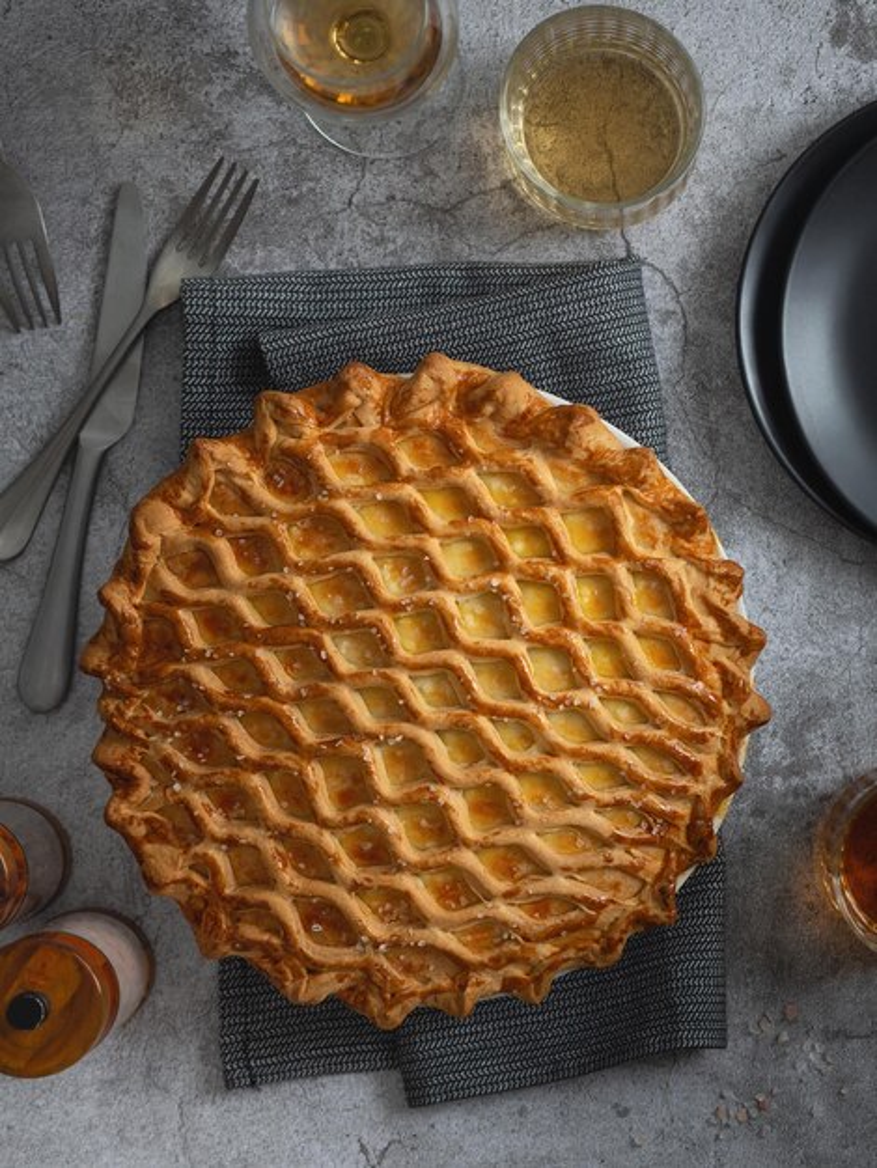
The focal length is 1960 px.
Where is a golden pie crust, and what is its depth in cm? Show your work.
Position in the image: (420, 691)
Opposite edges: (107, 730), (762, 646)
Size in the image = √((762 - 107)² + (730 - 646)²) = 660 px
True size ≈ 25.1 cm
Depth = focal length × true size / size in the image = 1960 × 25.1 / 660 = 74.5 cm
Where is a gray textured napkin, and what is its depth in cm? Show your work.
Position in the image: (570, 366)
Opposite edges: (413, 269), (510, 1083)
Size in the image = √((510 - 413)² + (1083 - 269)²) = 820 px
True size ≈ 34.5 cm
Depth = focal length × true size / size in the image = 1960 × 34.5 / 820 = 82.5 cm
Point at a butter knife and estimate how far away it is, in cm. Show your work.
Position in the image: (86, 463)
Opposite edges: (38, 709), (135, 187)
Size in the image = √((135 - 38)² + (709 - 187)²) = 531 px
True size ≈ 22.8 cm
Depth = focal length × true size / size in the image = 1960 × 22.8 / 531 = 84.2 cm
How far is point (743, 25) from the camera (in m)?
0.862
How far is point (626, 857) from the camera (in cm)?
75.0
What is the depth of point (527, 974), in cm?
76.1
